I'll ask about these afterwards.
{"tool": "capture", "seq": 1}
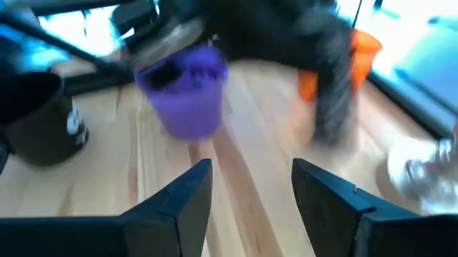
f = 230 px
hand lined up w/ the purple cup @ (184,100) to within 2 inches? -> no
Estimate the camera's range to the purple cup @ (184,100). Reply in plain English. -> Estimated at 13.3 inches.
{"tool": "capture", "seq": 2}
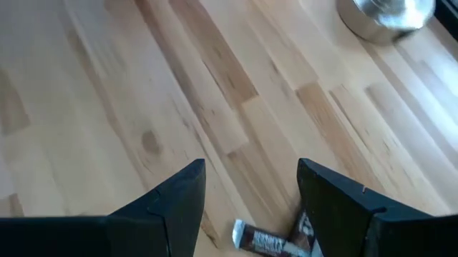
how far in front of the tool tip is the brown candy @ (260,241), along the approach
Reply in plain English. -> About 4.0 inches along the axis.
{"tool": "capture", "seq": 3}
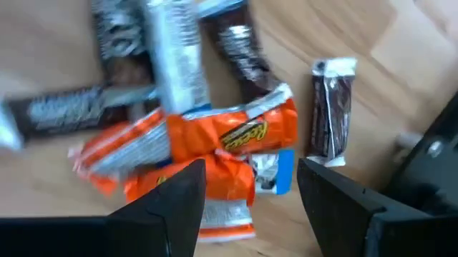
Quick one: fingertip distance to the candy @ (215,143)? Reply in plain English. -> 1.4 inches away.
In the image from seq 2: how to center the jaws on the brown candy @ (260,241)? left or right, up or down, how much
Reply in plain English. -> You'd go 0.8 inches to the right and 6.0 inches down.
